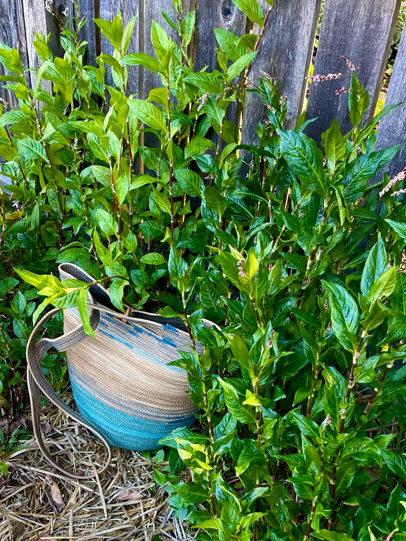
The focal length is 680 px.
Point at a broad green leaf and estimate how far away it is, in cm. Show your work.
Location: (344, 315)
Edges: (335, 283), (353, 351)
Size in pixels = sqrt((353 - 335)^2 + (351 - 283)^2) = 70 px
Physical size: about 10.9 cm
Depth = focal length * physical size / size in pixels = 680 * 10.9 / 70 = 105.9 cm
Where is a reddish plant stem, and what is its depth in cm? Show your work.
Location: (170, 158)
Edges: (168, 83), (172, 237)
Size in pixels = sqrt((172 - 168)^2 + (237 - 83)^2) = 154 px
Physical size: about 34.3 cm
Depth = focal length * physical size / size in pixels = 680 * 34.3 / 154 = 151.5 cm
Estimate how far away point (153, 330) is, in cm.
146.2
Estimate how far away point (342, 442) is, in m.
1.07
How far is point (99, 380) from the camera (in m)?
1.58
